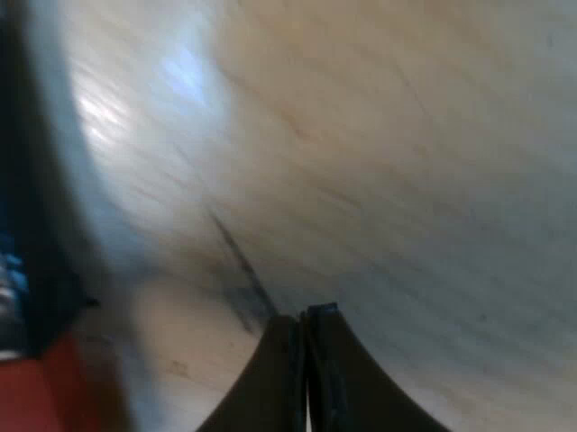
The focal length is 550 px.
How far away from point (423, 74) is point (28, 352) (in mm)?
103

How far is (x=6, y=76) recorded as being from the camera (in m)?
0.118

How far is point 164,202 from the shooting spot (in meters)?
0.129

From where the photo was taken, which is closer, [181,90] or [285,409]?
[285,409]

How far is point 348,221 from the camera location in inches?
5.20

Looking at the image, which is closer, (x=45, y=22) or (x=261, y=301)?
(x=45, y=22)

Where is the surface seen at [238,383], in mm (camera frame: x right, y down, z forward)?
(-9, 25, 87)

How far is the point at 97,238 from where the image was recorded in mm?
132

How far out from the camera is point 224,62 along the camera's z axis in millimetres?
119

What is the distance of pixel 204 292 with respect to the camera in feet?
0.451

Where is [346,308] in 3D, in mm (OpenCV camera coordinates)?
(13, 21, 140)

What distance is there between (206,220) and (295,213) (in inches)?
0.84

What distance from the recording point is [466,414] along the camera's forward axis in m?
0.152

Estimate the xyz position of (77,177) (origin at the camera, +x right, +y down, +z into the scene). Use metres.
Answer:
(-0.050, -0.011, 0.127)

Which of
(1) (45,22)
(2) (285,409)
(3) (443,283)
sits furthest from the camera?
(3) (443,283)

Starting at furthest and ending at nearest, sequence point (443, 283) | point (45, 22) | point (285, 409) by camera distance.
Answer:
point (443, 283) > point (45, 22) > point (285, 409)

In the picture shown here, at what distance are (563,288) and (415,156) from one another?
0.053 meters

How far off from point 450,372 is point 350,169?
63 millimetres

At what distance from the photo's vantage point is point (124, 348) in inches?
5.61

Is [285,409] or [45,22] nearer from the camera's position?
[285,409]

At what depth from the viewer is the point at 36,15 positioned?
4.54 inches

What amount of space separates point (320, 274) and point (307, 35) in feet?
0.184
